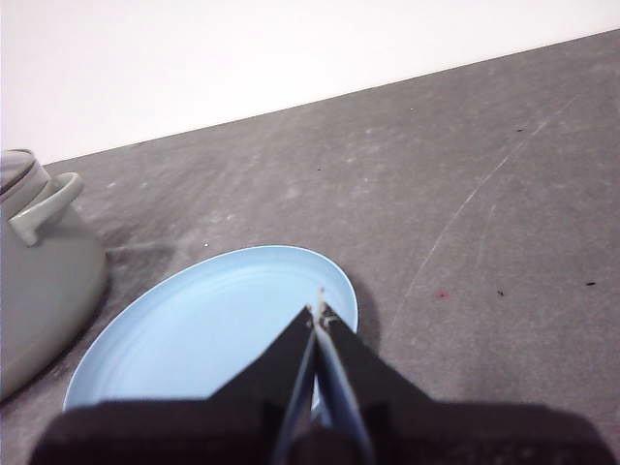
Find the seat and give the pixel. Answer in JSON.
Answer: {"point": null}
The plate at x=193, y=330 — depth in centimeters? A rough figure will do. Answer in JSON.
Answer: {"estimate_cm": 33}
